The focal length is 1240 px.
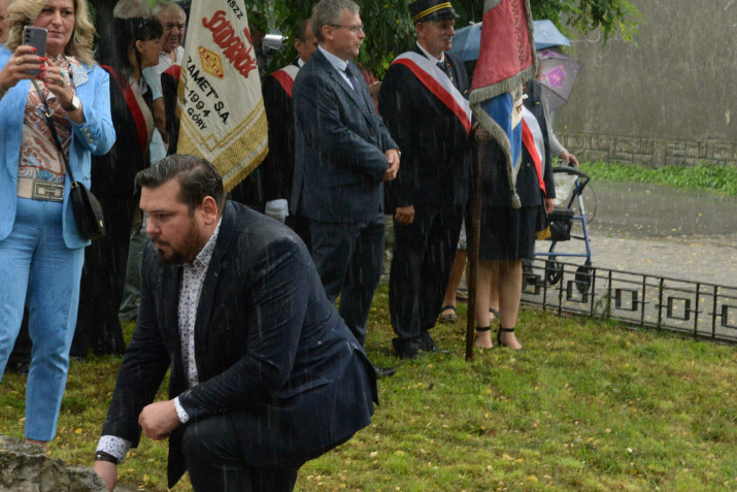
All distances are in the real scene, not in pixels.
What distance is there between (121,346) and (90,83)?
3.58 m

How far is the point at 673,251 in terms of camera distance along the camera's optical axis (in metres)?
15.1

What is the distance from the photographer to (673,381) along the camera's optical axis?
8.24m

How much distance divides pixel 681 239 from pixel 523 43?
827 centimetres

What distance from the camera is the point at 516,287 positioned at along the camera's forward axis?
9025 millimetres

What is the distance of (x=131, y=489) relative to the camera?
18.6 ft

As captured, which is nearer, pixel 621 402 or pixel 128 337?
pixel 621 402

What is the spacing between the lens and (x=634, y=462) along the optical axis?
6.40m

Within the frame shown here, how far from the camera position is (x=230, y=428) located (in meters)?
3.83

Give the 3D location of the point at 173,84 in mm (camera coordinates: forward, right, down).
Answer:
(8065, -1272, -1057)

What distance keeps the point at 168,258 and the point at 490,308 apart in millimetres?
6265

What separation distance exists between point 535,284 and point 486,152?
2787 mm

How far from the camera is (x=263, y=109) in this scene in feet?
23.9

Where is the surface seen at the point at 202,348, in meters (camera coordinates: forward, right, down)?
(3.92, -0.53, 0.32)

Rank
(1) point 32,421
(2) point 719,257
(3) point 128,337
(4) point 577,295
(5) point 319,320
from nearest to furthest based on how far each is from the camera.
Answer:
(5) point 319,320, (1) point 32,421, (3) point 128,337, (4) point 577,295, (2) point 719,257

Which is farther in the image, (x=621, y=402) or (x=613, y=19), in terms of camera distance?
(x=613, y=19)

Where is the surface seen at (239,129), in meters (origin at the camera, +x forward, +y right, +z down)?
(7.27, -0.76, -0.68)

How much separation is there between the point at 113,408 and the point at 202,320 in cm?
46

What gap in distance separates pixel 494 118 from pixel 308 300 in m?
4.70

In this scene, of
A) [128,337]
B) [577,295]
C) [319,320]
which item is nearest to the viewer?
[319,320]

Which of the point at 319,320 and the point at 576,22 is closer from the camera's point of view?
the point at 319,320

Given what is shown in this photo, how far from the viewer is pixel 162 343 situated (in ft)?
13.5

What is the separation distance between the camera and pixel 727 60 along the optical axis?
2287 cm
